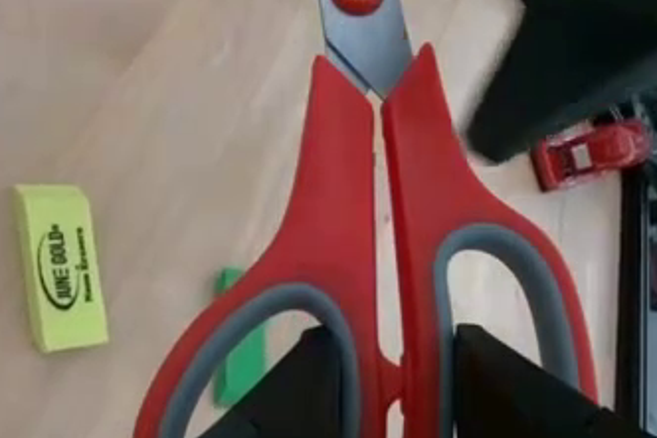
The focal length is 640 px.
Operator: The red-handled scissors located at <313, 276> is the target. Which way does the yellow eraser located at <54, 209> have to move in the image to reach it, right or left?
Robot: Right.
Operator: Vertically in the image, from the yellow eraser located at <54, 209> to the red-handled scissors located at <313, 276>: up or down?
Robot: Down.
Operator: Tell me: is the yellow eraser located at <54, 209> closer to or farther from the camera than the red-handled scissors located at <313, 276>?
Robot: Farther.
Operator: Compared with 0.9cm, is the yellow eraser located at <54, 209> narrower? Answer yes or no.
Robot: No.
